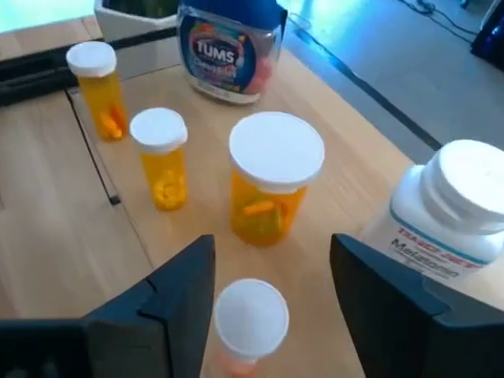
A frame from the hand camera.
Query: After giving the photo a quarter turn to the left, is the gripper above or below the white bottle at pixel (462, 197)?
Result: Below.
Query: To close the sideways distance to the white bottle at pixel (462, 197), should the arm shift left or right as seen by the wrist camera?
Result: Right.
